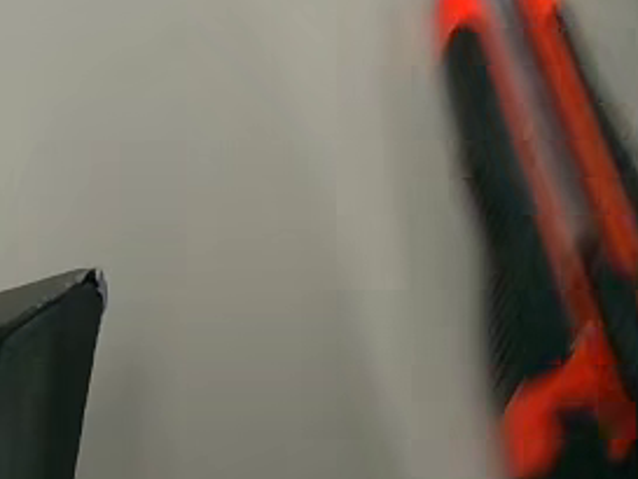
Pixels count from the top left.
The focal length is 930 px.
The real-world distance between the point at (276, 290) and the point at (435, 251) is approximately 31 mm.
From the viewpoint of this photo, the point at (417, 162) is 186 mm away.
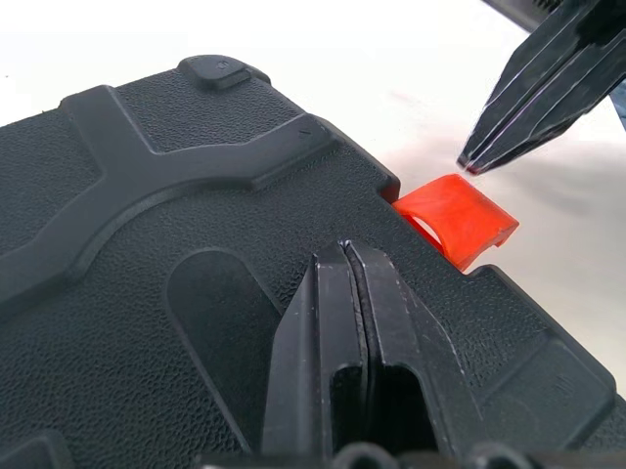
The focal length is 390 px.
The real-world distance between the point at (286, 142) and the point at (497, 323) is approximately 77 mm.
From the viewpoint of this photo, the point at (286, 142) is 119 mm away.
